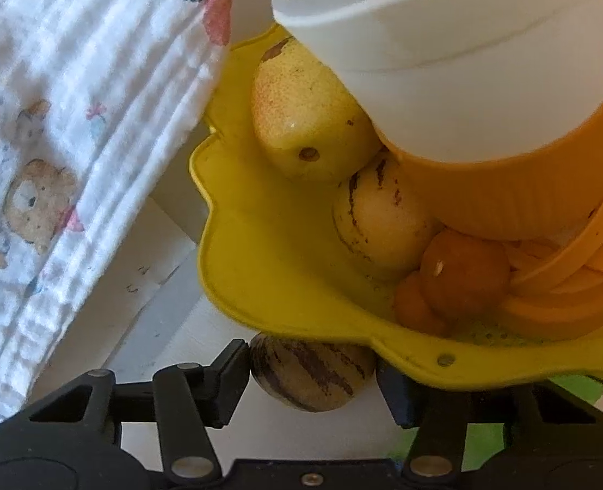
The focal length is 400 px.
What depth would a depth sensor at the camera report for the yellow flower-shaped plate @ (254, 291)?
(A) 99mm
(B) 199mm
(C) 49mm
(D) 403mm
(A) 99mm
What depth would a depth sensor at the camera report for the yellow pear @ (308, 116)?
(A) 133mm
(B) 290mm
(A) 133mm
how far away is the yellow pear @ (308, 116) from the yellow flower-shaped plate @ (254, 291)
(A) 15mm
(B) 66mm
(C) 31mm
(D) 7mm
(B) 66mm
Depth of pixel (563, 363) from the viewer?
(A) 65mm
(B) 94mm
(A) 65mm
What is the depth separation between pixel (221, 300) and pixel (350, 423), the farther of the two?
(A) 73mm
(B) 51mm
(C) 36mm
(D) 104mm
(A) 73mm
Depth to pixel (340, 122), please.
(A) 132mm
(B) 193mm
(A) 132mm
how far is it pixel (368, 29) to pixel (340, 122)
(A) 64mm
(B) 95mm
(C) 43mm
(A) 64mm
